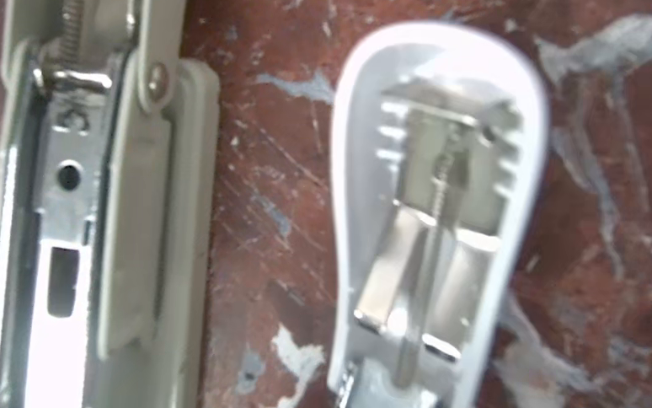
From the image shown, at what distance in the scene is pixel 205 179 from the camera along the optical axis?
0.351 feet

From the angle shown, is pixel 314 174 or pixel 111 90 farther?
pixel 314 174

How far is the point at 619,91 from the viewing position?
0.106 meters

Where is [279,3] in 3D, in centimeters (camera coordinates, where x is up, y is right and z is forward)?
(3.7, -1.0, 10.9)

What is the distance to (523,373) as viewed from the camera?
0.110m

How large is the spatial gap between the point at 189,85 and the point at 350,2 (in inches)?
1.35

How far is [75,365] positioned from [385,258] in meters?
0.054

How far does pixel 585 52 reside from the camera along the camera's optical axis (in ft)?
0.347

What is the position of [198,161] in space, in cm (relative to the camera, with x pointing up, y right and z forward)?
(0.7, -2.4, 10.4)

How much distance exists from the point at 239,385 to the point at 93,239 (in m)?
0.046

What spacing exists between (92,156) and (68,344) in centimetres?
2.8

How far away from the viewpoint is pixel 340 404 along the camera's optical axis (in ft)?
0.352

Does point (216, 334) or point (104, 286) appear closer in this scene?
point (104, 286)

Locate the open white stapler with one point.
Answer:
(441, 228)

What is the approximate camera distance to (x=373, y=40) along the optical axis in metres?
0.105

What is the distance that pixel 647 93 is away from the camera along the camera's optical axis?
10.6 centimetres

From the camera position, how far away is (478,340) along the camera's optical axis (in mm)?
102
